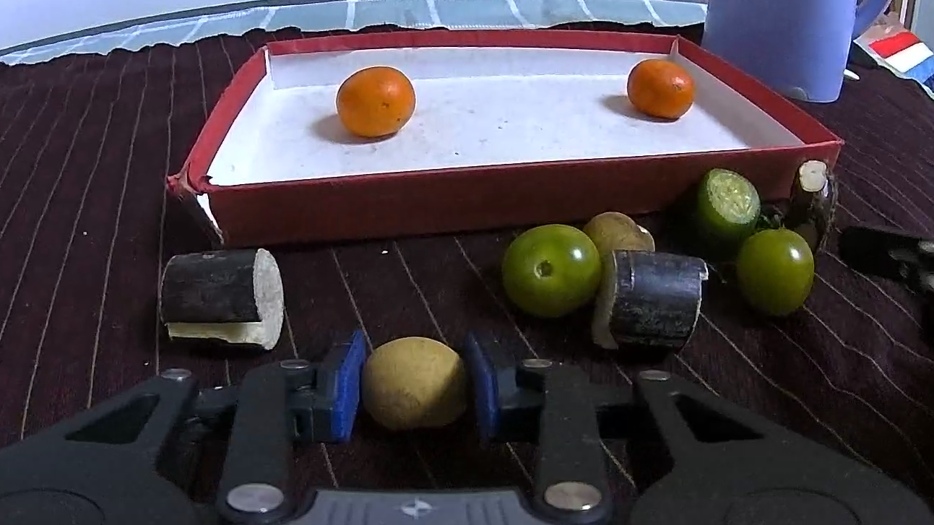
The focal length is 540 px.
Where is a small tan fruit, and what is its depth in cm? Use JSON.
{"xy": [415, 384], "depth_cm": 12.8}
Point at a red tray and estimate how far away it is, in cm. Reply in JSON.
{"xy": [515, 202], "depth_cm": 21.3}
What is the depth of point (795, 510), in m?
0.048
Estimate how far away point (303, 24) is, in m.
0.540
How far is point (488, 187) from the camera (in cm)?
20.7
